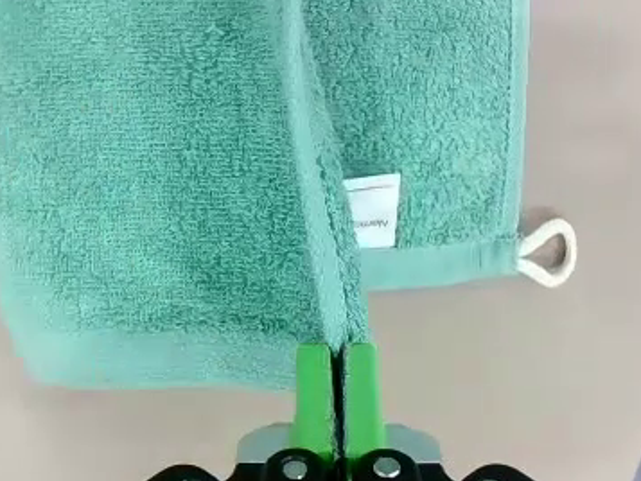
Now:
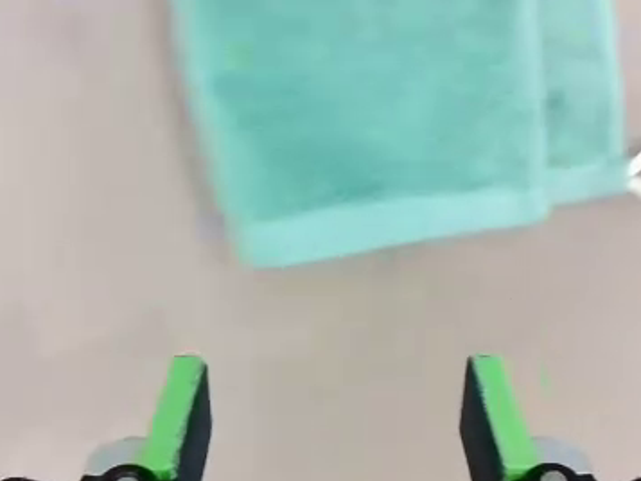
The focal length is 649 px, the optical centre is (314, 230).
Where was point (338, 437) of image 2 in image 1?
out of view
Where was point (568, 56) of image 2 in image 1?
[460, 112]
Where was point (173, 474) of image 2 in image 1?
on the gripper
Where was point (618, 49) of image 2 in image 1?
[527, 104]
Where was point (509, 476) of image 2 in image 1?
on the gripper
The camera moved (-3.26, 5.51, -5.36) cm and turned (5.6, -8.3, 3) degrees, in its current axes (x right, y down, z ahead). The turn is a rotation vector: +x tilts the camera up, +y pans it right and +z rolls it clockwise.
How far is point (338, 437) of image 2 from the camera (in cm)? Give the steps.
In image 1: out of view, so can't triangulate
Estimated depth: about 32.1 cm
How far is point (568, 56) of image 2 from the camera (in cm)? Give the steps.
In image 1: (460, 112)
Lens distortion: too large to triangulate
Estimated depth: about 27.2 cm
